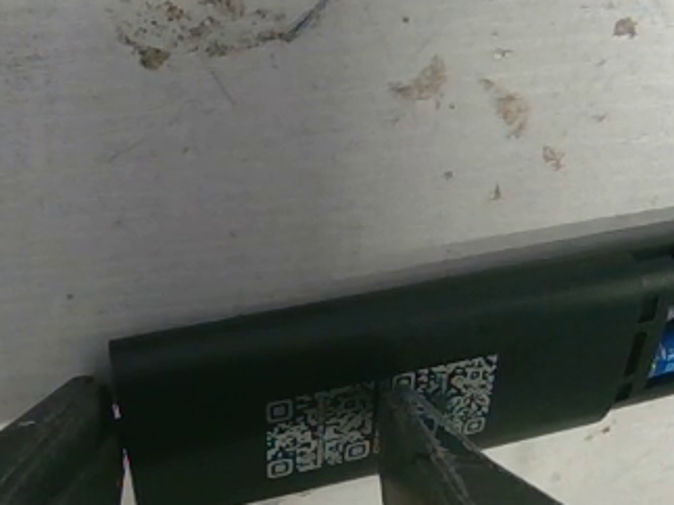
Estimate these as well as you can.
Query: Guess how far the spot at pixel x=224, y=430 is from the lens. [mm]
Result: Roughly 143 millimetres
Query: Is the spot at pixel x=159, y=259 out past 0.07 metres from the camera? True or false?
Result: True
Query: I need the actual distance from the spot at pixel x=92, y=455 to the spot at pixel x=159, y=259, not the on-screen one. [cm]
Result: Roughly 3.2 centimetres
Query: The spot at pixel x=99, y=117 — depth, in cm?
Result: Roughly 12.1 centimetres
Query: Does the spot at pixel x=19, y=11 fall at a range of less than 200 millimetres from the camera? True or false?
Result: True
